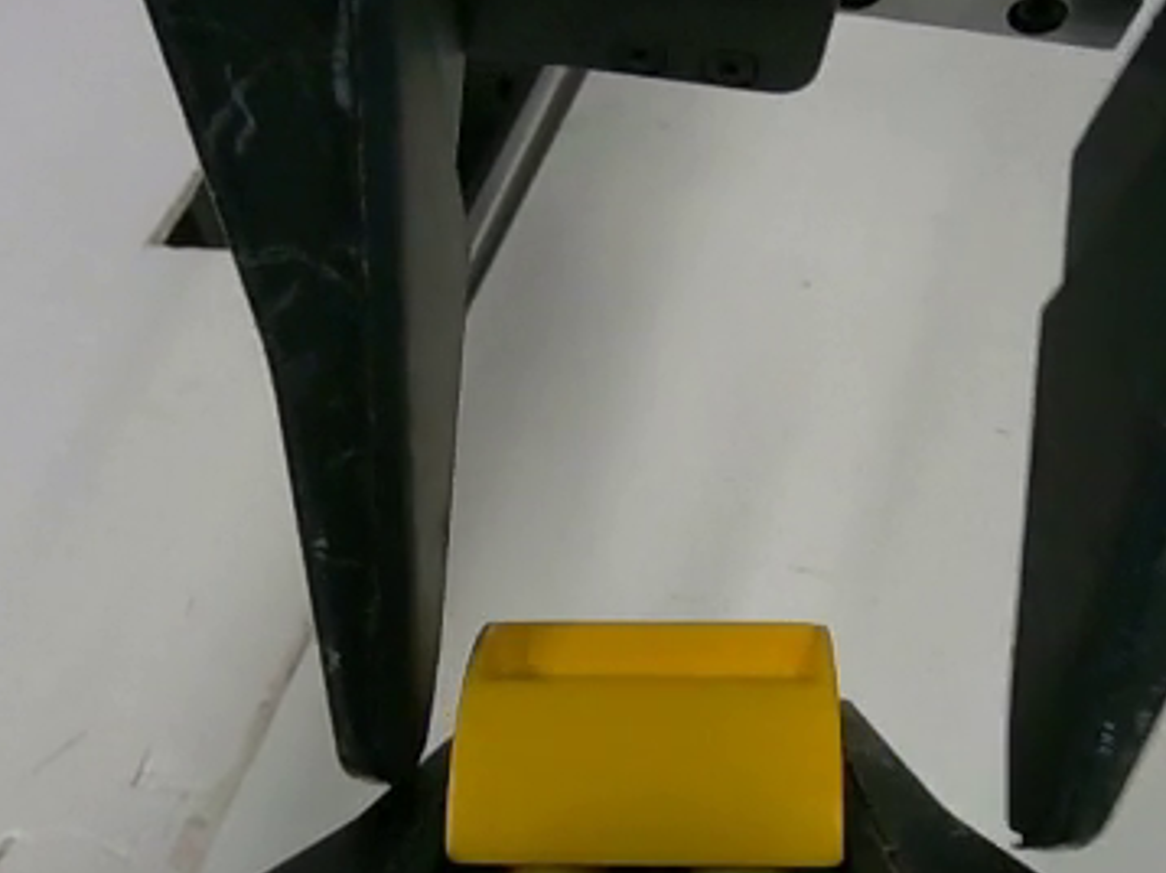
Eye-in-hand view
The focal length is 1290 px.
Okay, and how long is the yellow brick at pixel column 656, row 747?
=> roughly 0.032 metres
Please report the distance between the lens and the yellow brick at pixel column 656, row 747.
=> roughly 0.106 metres
